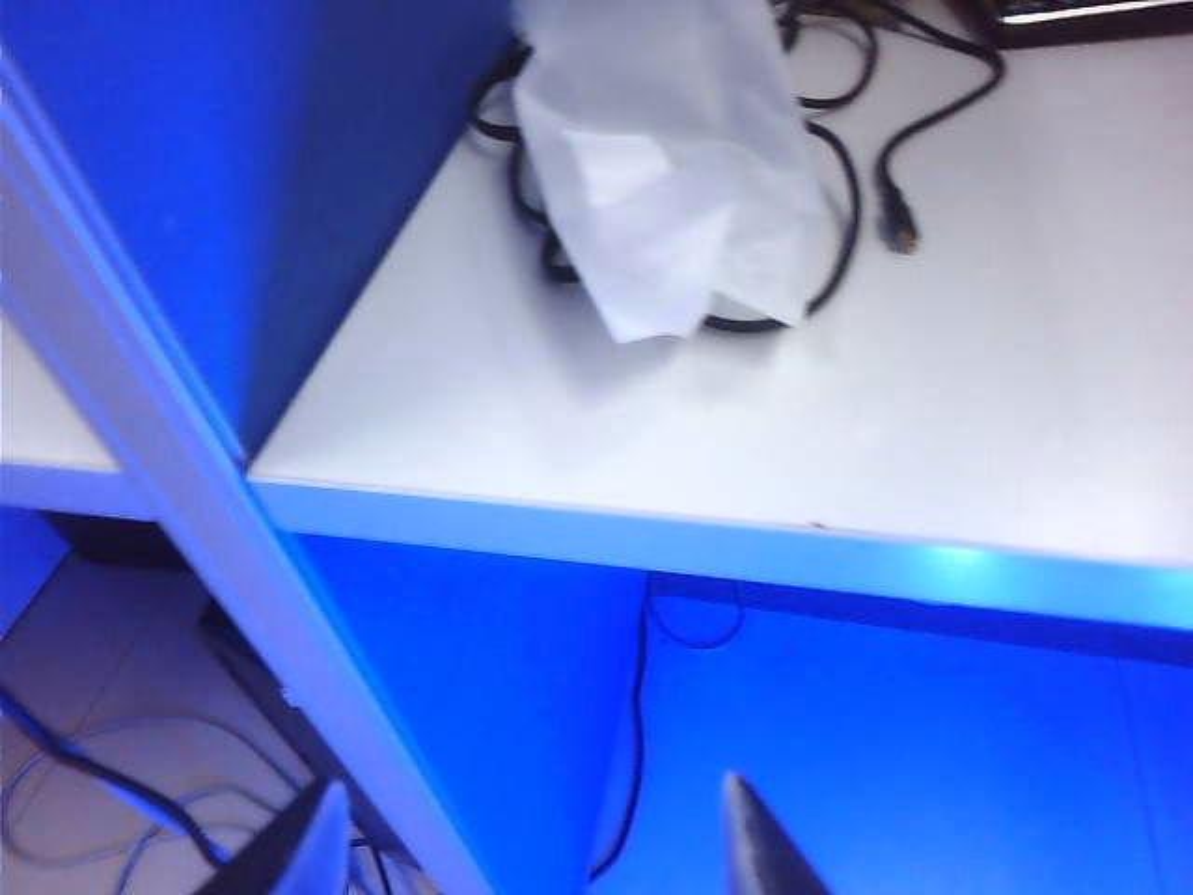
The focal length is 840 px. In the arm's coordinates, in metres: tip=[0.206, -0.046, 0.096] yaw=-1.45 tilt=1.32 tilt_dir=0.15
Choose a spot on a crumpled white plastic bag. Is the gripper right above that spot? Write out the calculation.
Crumpled white plastic bag: pixel (660, 159)
Going straight down, the gripper lands: below the image
Gap right in the image ≈ 0.019 m
Gap up in the image ≈ 0.256 m
Image right, in the arm's axes = (cos(yaw), sin(yaw)) = (cos(-1.45), sin(-1.45)) = (0.121, -0.993)
Image up, in the arm's axes = (-sin(yaw), cos(yaw)) = (0.993, 0.121)
Move = gap right * image right + gap up * image up = 0.019 * (0.121, -0.993) + 0.256 * (0.993, 0.121) = (0.257, 0.012) m
New position = tip + move = (0.206, -0.046) + (0.257, 0.012) = (0.463, -0.034) m
Distance to move = sqrt(0.257^2 + 0.012^2) = 0.257 m
Lined up (within 0.02 m)? 0.257 >= 0.02, so no
